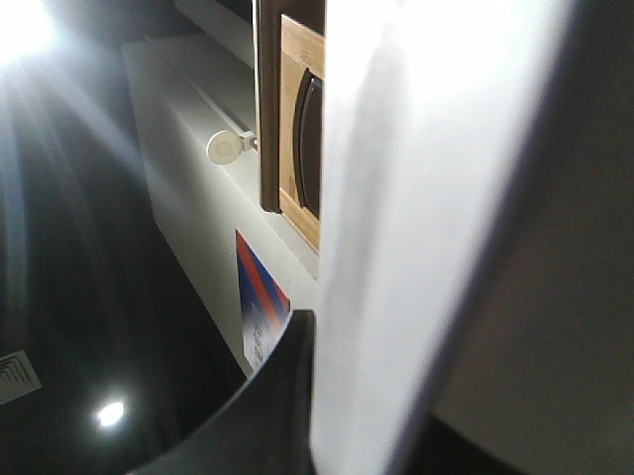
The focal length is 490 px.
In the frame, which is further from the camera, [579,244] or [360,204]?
[579,244]

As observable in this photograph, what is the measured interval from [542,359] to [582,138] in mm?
65

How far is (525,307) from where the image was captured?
0.11 m

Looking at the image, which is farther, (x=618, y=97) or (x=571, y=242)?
(x=571, y=242)

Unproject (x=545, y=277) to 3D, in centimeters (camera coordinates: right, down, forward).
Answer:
(5.1, 1.2, 11.0)

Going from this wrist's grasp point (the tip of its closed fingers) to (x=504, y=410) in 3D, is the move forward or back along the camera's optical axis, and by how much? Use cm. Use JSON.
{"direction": "forward", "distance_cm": 3.9}

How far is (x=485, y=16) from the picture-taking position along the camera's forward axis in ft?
0.14

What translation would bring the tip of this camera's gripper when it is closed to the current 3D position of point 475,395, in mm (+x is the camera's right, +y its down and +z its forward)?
(41, 15, 9)

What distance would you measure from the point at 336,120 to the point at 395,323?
2.8cm

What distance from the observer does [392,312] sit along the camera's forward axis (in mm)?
61

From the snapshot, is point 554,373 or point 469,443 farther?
point 554,373

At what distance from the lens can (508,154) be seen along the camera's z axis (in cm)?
4.6

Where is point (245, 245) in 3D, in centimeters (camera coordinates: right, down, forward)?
(-18.5, 6.0, 125.2)

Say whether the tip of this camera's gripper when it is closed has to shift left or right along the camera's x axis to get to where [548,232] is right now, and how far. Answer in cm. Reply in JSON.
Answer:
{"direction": "right", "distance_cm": 5.1}

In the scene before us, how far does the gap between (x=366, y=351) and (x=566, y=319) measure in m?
0.07

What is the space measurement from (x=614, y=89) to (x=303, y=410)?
0.06 m

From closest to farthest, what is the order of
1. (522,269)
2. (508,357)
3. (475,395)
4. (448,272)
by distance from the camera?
(448,272), (522,269), (508,357), (475,395)

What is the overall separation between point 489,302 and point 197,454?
41 mm

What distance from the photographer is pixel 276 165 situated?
976 millimetres

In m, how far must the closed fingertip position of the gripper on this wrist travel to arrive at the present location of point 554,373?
0.06

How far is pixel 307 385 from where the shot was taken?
83 mm

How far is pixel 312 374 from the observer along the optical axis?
8.6cm

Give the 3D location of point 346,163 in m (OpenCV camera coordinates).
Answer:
(0.004, -0.008, 0.066)

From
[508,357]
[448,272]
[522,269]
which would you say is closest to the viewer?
[448,272]

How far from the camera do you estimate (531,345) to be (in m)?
0.10

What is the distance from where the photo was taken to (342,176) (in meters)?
0.07

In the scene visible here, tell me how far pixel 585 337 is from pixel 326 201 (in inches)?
5.16
